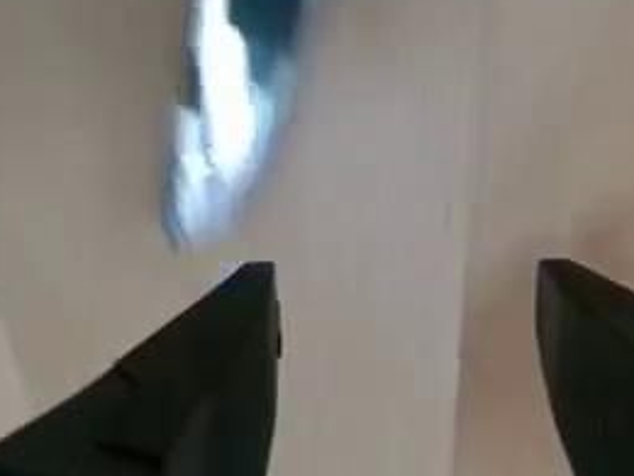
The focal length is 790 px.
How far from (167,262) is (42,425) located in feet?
0.292

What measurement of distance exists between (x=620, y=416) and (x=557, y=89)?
8.0 cm

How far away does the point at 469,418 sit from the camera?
0.192 metres

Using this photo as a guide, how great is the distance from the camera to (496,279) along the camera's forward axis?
17.0 cm

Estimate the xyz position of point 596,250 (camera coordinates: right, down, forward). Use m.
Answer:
(0.060, 0.002, 0.170)

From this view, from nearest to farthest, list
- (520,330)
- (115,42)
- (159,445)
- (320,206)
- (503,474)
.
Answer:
(159,445) < (115,42) < (320,206) < (520,330) < (503,474)

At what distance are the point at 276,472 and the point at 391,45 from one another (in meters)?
0.105

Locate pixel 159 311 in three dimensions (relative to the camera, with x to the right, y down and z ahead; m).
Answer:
(-0.031, 0.014, 0.159)

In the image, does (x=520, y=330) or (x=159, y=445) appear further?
(x=520, y=330)

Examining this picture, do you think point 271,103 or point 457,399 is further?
point 457,399

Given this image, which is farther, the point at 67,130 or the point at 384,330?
the point at 384,330

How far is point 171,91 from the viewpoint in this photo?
0.134 meters

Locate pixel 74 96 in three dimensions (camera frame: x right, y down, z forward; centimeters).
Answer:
(-4.0, -2.4, 13.2)

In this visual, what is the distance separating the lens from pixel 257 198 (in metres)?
0.149

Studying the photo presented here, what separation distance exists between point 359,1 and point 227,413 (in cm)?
8.0

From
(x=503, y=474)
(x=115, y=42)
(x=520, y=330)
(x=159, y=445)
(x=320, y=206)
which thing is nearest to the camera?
(x=159, y=445)

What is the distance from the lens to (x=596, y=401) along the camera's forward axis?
88 mm

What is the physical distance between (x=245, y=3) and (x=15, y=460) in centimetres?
8.4

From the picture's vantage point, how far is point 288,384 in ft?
0.576

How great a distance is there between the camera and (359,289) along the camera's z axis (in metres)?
0.164

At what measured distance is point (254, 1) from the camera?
4.88 inches

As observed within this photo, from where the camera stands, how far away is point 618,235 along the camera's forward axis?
0.553ft

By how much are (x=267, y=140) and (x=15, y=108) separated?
0.138 ft
